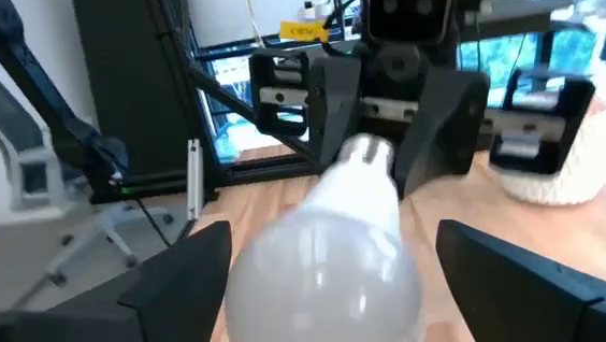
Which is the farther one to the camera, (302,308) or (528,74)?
(528,74)

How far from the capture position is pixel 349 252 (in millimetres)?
86

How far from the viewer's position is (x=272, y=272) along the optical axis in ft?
0.279

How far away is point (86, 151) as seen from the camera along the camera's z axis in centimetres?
66.4

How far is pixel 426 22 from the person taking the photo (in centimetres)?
19.1

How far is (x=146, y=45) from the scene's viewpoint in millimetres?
2365

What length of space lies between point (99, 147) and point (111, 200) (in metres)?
0.125

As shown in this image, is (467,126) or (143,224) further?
(143,224)

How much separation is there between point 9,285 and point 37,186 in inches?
26.94

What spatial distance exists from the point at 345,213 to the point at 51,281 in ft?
7.488

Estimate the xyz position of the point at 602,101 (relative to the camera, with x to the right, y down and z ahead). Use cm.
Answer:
(37.9, -8.8, 43.6)

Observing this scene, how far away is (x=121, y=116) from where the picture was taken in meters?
2.582

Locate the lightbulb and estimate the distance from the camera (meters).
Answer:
[323, 266], 0.083 meters

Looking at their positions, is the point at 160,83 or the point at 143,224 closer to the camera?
the point at 143,224

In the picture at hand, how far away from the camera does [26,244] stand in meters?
2.234

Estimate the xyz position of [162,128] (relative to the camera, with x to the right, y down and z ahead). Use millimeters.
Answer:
(-1052, -317, 2614)

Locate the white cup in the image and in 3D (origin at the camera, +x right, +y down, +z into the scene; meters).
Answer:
[590, 168], at (0.357, -0.003, 0.427)

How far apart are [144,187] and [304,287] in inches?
28.82

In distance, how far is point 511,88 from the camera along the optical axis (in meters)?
0.178
